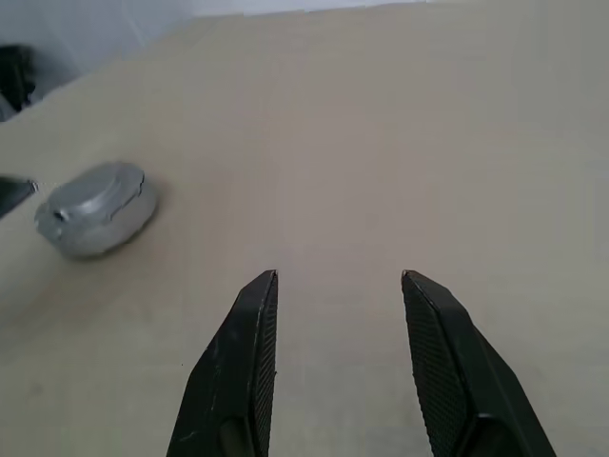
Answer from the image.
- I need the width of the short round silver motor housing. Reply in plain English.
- roughly 8.3 cm
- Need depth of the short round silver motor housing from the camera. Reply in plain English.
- That's 27.1 cm.
